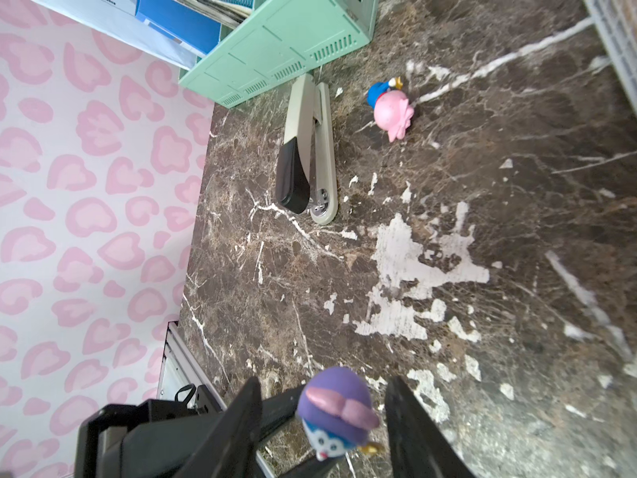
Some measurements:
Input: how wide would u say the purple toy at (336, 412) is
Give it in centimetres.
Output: 2.6 centimetres
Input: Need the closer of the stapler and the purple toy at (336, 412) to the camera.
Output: the purple toy
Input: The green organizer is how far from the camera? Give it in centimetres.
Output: 27.8 centimetres
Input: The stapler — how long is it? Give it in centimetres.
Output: 14.3 centimetres
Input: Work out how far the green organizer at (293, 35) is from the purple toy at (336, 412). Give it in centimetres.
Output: 31.7 centimetres
